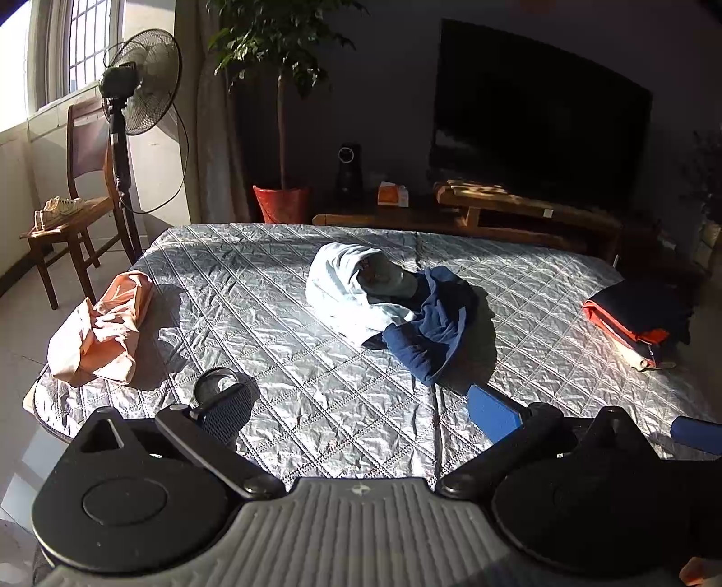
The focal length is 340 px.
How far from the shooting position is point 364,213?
1.271m

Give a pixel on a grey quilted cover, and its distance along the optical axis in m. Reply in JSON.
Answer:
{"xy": [280, 316], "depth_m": 0.539}

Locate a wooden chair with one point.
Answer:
(72, 212)

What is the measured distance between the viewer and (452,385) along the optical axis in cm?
43.5

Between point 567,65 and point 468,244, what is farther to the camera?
point 567,65

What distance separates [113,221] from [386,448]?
1.759 metres

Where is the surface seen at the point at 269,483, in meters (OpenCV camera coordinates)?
(-0.019, 0.037, 0.061)

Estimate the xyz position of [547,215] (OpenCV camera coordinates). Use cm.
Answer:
(75.7, -36.6, 116.7)

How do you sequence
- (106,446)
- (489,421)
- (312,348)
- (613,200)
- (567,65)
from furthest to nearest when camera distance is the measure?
(613,200) → (567,65) → (312,348) → (489,421) → (106,446)

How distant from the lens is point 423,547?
43 millimetres

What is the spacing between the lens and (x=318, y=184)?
1388mm

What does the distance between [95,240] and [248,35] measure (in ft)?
4.492

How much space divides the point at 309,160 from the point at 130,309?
1055 mm

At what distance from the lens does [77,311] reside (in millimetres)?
464

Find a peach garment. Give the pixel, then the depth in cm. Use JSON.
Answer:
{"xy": [101, 328], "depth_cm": 43.3}

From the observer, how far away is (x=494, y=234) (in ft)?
3.964

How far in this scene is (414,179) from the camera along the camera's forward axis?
4.444ft

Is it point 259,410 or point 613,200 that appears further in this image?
point 613,200

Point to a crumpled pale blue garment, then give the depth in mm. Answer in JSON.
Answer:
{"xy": [347, 293], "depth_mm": 488}

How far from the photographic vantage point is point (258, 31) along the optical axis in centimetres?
73.5

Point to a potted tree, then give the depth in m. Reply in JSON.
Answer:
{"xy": [282, 198], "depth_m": 1.213}

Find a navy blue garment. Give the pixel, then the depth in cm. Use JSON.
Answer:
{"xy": [433, 329], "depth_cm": 48.4}

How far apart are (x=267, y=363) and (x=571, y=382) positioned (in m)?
0.459
